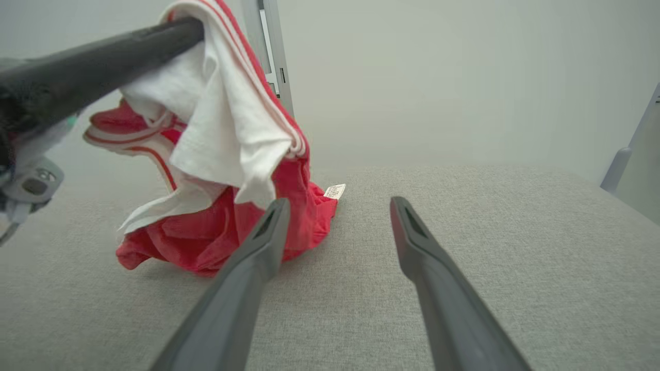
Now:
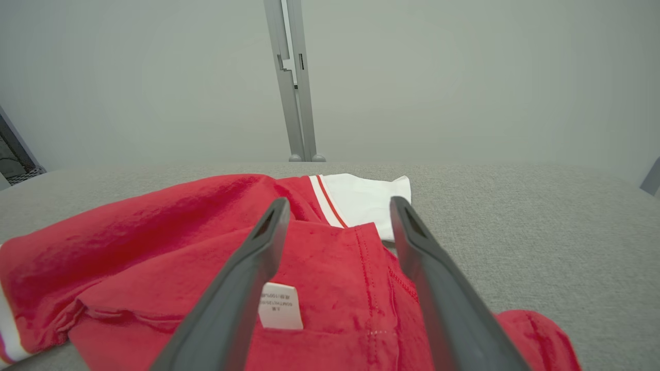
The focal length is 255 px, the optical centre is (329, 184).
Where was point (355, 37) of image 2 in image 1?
[332, 51]
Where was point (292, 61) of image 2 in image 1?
[273, 75]
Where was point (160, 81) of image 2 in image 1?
hidden
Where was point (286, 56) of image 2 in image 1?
[268, 71]
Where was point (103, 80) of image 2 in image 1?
hidden
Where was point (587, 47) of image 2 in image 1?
[544, 54]
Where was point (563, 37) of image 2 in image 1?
[521, 46]
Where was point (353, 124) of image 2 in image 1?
[335, 132]
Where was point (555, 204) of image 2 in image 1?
[508, 197]
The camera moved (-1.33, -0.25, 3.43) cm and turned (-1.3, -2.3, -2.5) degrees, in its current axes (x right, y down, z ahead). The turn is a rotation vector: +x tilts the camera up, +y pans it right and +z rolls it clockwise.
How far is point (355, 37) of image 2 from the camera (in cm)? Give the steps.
In image 1: (332, 51)
Lens distortion: small
Without the rotation = (332, 51) rotated by (1.3, 2.3, 2.5) degrees = (348, 44)
Parallax in x = 348 - 355 = -7 px, too small to triangulate
Estimated depth ≈ 57.8 cm
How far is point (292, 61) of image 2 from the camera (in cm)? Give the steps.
In image 1: (273, 75)
Lens distortion: small
Without the rotation = (273, 75) rotated by (1.3, 2.3, 2.5) degrees = (288, 67)
Parallax in y = 67 - 61 = 6 px, too small to triangulate
Estimated depth ≈ 62.5 cm
